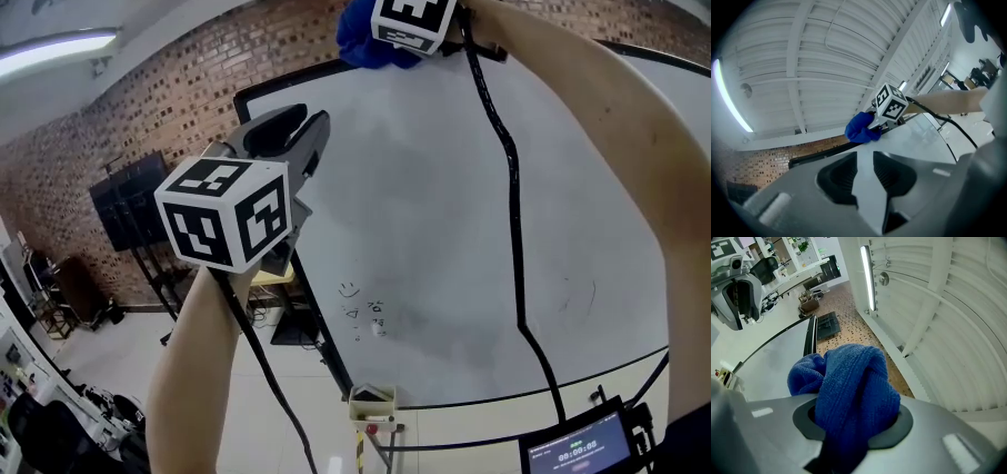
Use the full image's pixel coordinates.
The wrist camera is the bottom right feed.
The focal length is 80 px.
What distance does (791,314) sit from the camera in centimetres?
260.5

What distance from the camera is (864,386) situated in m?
0.075

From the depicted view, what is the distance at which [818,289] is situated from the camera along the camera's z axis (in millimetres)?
3871

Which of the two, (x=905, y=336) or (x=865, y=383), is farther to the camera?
(x=905, y=336)

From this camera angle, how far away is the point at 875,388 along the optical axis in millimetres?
71

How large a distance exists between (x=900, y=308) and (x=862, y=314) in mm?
1415

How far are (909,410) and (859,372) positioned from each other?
6.1cm

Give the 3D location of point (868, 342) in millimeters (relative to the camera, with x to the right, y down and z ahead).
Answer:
(223, -306, 1963)

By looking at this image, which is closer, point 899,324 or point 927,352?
point 927,352

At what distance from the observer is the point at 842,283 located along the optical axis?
428.5 cm

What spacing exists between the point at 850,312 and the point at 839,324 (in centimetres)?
66.1

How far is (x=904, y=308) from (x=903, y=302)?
11.1 cm

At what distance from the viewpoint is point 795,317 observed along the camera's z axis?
285.7 cm

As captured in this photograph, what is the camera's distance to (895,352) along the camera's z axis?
1705 mm

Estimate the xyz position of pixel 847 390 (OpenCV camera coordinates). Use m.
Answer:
(-0.010, 0.029, 0.066)

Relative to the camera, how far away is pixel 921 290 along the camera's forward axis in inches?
30.16

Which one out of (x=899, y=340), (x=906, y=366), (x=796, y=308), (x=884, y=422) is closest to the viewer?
(x=884, y=422)
